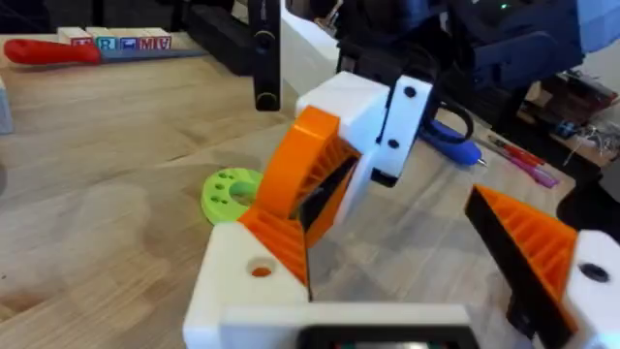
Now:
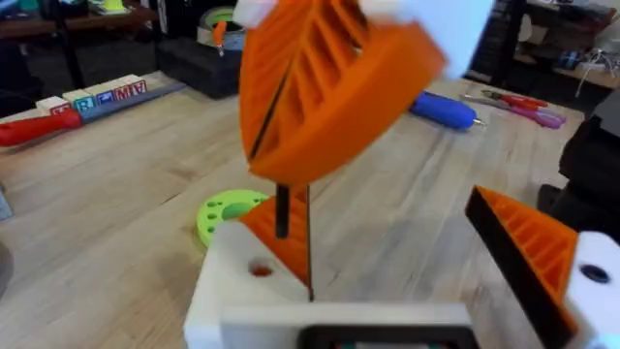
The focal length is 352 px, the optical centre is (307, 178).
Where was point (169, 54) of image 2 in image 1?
[199, 18]
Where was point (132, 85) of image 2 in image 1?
[157, 38]
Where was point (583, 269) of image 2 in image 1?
on the gripper
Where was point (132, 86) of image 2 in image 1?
[157, 39]
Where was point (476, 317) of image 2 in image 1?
hidden
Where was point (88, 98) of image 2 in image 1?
[111, 38]
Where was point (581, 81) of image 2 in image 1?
[572, 152]
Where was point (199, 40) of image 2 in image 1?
[233, 13]
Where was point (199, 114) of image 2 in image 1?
[218, 85]
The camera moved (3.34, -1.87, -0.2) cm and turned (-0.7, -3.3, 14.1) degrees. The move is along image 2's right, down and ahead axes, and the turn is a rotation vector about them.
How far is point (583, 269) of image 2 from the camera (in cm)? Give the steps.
Same point in image 1: it moves with the camera, so can't triangulate
Depth ≈ 11.6 cm
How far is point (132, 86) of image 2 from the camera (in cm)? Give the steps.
Same point in image 1: (157, 39)
Lens distortion: small
Without the rotation = (157, 39) rotated by (0.7, 3.3, -14.1) degrees = (151, 75)
Shift in x = 151 - 132 = 19 px
Pixels from centre = 151 - 307 = -156 px
Depth = (focal length * move right - pixels from centre * move ahead) / shift = (352 * 3.34 - (-156) * (-0.2)) / 19 = (1175.68 - 31.2) / 19 = 1144.48 / 19 = 60.2 cm
